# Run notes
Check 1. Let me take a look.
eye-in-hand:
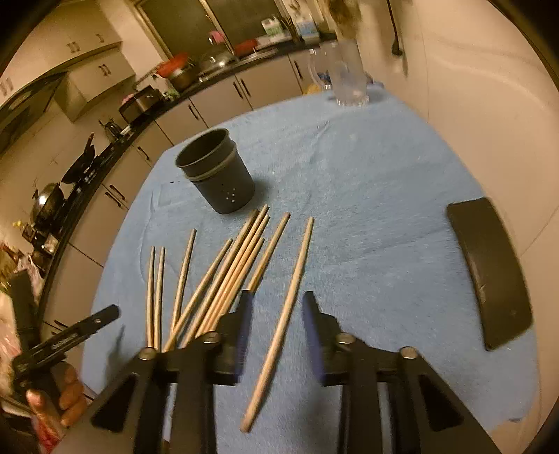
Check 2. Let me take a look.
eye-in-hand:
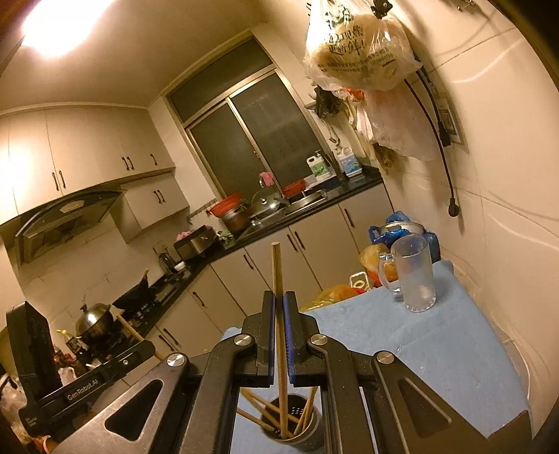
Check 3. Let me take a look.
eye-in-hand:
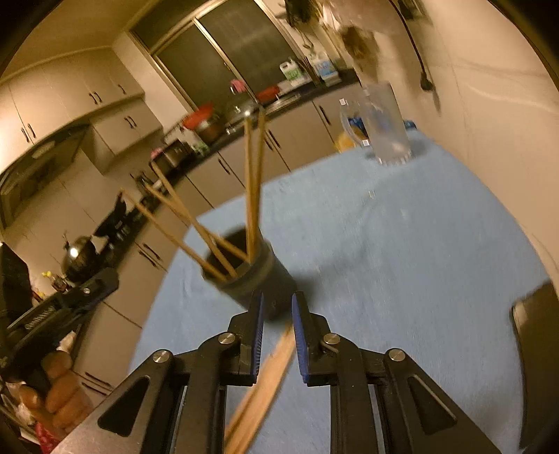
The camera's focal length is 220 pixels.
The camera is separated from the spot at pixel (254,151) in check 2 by 183.6 centimetres.
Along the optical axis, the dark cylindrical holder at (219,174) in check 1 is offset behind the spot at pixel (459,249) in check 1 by 9.5 centimetres.
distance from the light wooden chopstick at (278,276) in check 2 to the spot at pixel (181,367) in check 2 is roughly 6.7 centimetres
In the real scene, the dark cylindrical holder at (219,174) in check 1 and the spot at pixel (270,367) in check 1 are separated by 23.2 centimetres, point to point.
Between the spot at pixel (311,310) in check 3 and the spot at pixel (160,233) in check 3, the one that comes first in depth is the spot at pixel (311,310) in check 3.
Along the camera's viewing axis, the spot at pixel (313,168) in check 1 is 31.4 centimetres out.
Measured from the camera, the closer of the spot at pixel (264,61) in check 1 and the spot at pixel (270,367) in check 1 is the spot at pixel (270,367) in check 1.
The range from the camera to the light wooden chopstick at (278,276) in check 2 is 11.3 centimetres.
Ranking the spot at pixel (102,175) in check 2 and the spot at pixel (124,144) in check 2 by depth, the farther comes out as the spot at pixel (124,144) in check 2.
